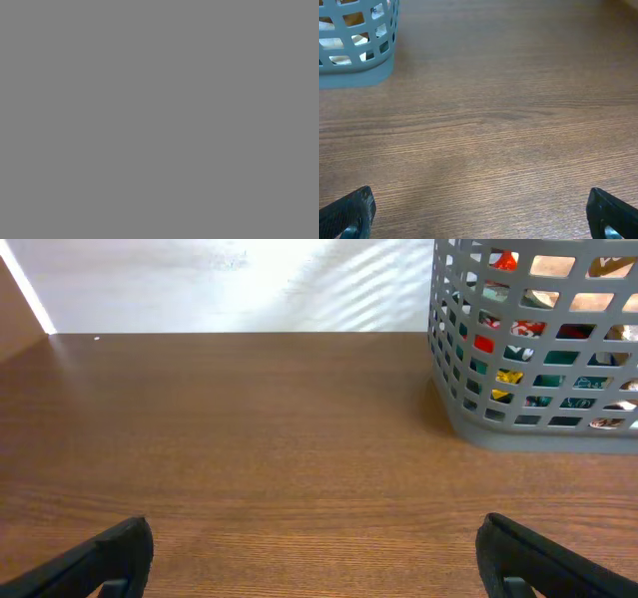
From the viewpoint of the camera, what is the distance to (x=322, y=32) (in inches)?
8.62

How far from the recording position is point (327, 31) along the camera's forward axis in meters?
0.22

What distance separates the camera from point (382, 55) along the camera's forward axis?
10.86 inches

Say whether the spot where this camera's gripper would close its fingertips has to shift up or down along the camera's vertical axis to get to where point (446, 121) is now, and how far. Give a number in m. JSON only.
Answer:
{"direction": "up", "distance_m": 0.033}

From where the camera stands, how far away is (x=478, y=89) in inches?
12.36

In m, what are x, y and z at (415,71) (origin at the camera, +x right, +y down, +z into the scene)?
(-0.096, -0.074, 0.331)

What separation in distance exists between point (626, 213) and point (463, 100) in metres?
0.24

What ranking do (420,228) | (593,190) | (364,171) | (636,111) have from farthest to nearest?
(636,111)
(364,171)
(420,228)
(593,190)

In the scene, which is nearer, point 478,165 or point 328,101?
point 478,165

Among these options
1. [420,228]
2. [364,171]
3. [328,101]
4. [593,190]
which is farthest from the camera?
[328,101]

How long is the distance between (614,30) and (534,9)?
183mm

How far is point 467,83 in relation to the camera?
0.32 metres

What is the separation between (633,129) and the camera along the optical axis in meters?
0.28

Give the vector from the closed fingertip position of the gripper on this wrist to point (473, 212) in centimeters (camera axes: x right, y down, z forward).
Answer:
(-0.6, 5.4, 11.0)

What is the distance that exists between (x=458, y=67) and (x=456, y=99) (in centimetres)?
7.2

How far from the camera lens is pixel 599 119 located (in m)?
0.29

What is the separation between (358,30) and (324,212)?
21.9 cm

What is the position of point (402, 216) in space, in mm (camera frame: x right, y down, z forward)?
(-70, 90, 198)

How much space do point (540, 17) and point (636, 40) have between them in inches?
8.11

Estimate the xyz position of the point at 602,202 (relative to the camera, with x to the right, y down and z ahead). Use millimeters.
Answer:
(48, 32, 83)

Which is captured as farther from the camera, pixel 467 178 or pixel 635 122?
pixel 635 122

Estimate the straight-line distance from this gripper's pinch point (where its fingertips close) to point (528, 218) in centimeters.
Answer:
13.3

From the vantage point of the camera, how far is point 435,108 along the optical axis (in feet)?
0.94

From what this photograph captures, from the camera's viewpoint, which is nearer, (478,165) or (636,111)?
(478,165)

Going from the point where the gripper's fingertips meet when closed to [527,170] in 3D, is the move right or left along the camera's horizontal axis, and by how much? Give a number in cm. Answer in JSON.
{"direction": "right", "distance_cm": 5.3}

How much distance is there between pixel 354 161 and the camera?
230mm

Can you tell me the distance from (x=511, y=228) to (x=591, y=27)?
456mm
